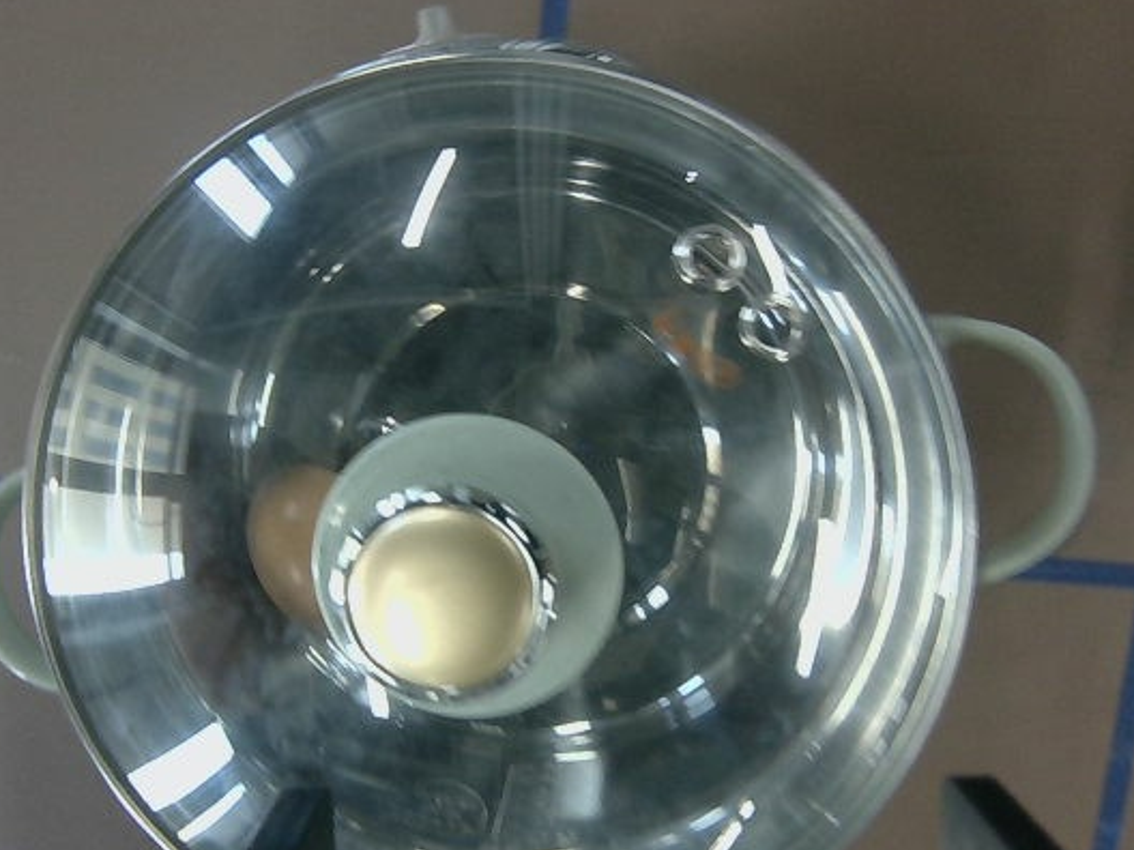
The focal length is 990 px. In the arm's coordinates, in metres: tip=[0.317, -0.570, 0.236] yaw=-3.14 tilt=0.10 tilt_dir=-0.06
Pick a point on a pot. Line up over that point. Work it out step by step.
Pot: at (495, 481)
Spot straight below the gripper: (642, 558)
Offset right in the image ~ -0.030 m
Offset up in the image ~ 0.046 m
Image right, in the arm's axes = (cos(yaw), sin(yaw)) = (cos(-3.14), sin(-3.14)) = (-1.000, -0.002)
Image up, in the arm's axes = (-sin(yaw), cos(yaw)) = (0.002, -1.000)
Move = offset right * image right + offset up * image up = -0.030 * (-1.000, -0.002) + 0.046 * (0.002, -1.000) = (0.030, -0.046) m
New position = tip + move = (0.317, -0.570) + (0.030, -0.046) = (0.347, -0.616) m
Distance to move = sqrt(0.030**2 + (-0.046)**2) = 0.055 m
Lined up already (within 0.02 m)? 0.055 >= 0.02, so no
